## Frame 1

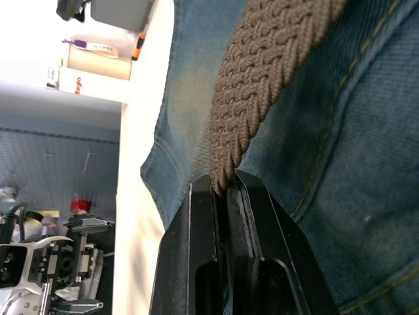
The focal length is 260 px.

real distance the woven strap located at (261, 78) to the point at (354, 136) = 0.038 metres
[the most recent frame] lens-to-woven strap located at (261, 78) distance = 0.071 metres
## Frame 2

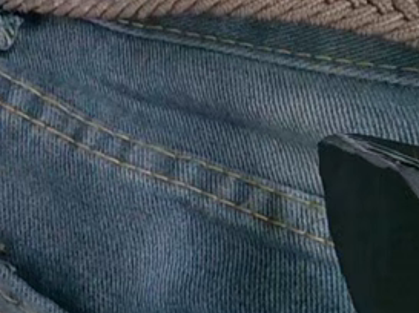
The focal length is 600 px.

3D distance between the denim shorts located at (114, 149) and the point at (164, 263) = 0.027 metres
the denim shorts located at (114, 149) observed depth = 0.133 metres
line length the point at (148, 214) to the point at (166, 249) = 0.008 metres
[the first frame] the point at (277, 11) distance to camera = 0.071 metres
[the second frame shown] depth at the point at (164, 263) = 0.127 metres
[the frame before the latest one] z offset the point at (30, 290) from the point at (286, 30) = 0.196 metres
